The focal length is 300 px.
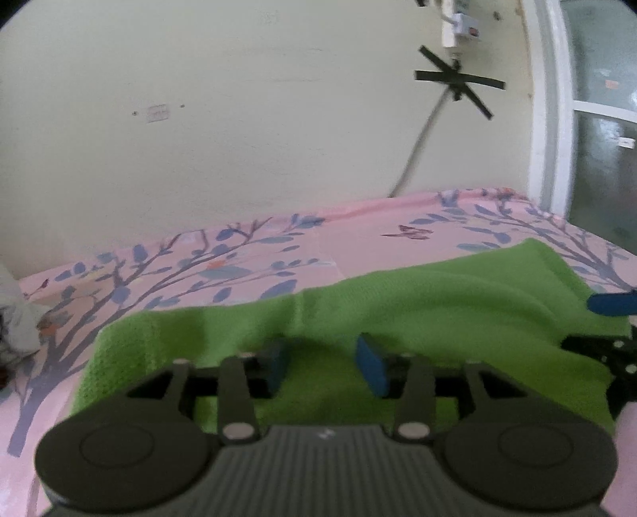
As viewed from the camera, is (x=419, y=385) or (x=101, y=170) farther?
(x=101, y=170)

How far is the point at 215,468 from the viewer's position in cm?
4.5

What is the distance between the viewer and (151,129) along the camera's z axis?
1.169 ft

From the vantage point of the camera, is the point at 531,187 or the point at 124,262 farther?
the point at 531,187

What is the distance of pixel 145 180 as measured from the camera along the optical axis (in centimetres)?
38.9

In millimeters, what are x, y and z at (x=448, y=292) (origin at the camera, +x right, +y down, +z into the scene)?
(73, 10, 165)

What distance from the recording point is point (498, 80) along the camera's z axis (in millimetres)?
448

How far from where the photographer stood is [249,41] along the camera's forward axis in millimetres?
337

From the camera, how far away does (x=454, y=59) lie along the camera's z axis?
41.0 cm

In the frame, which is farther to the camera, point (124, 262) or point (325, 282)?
point (124, 262)

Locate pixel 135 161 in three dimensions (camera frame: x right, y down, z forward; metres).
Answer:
(-0.296, -0.178, 0.370)

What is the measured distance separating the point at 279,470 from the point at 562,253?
1.433 feet

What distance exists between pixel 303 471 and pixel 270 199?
45.2 cm

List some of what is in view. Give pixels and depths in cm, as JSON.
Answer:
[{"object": "pink tree-print bedsheet", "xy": [278, 254], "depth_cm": 37.3}, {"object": "green knit garment", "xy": [418, 318], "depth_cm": 16.1}]

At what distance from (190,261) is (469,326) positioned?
35.5 cm

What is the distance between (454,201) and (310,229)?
11.55 inches

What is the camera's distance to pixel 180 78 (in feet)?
1.10

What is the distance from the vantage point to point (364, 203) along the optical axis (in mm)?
499
